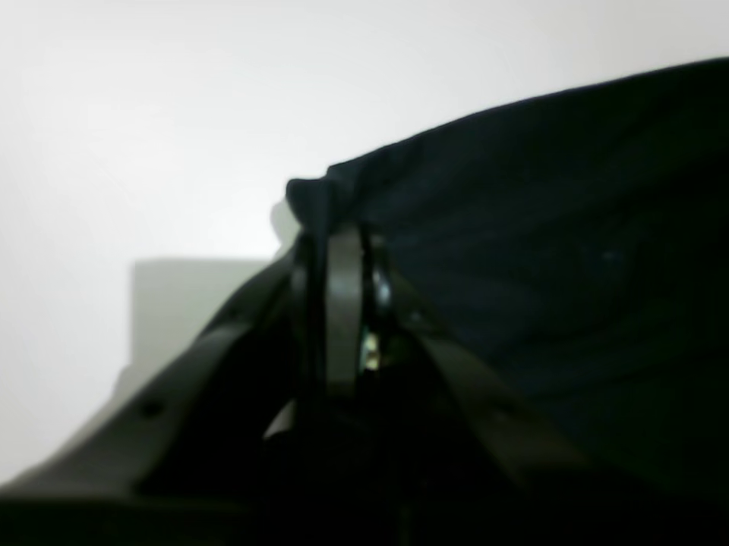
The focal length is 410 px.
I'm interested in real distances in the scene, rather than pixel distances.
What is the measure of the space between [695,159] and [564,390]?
0.290 ft

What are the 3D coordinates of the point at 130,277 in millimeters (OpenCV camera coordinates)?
(-67, 1, 114)

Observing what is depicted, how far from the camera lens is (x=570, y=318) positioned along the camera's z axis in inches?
5.17

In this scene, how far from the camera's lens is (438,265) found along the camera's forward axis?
125 millimetres

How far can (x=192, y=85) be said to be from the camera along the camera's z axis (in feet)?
0.375

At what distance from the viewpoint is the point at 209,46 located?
11.5cm

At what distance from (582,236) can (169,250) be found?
0.126m

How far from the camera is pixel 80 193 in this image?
0.362 feet

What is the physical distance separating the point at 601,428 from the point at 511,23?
130 mm

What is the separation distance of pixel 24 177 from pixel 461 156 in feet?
0.408

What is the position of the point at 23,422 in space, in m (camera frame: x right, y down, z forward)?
(-0.098, 0.043, 0.110)

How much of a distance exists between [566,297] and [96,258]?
14.0 cm

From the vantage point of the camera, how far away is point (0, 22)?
104mm

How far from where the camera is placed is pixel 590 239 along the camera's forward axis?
0.135 metres

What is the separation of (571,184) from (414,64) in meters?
0.062

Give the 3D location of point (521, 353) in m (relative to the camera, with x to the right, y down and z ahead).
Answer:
(0.047, 0.024, 0.127)

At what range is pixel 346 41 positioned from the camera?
12.2cm

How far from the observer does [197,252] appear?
11.7 cm
